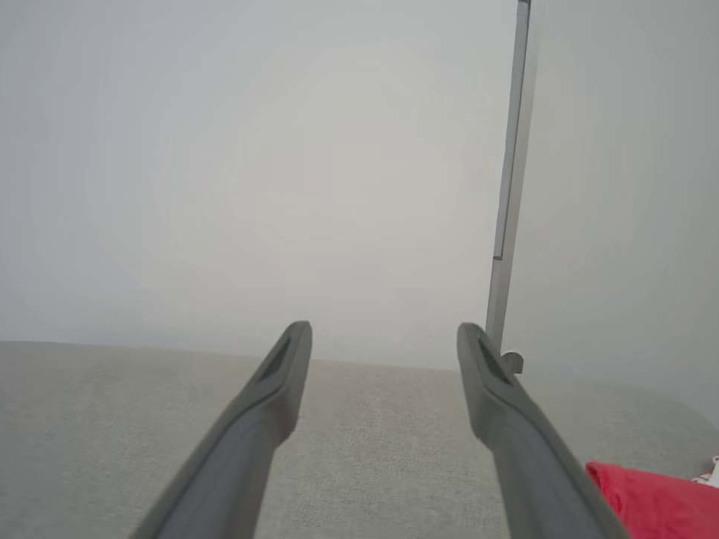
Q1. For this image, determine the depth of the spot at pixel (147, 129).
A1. 639 millimetres

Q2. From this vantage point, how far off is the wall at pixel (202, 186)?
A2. 651 millimetres

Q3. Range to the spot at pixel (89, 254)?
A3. 731 millimetres

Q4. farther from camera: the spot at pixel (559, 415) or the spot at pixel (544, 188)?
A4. the spot at pixel (544, 188)

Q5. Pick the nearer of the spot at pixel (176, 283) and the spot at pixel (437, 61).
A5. the spot at pixel (437, 61)

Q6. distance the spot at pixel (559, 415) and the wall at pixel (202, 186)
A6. 625 millimetres

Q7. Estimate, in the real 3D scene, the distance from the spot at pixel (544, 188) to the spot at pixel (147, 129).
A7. 652 millimetres

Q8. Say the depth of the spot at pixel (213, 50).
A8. 587 millimetres

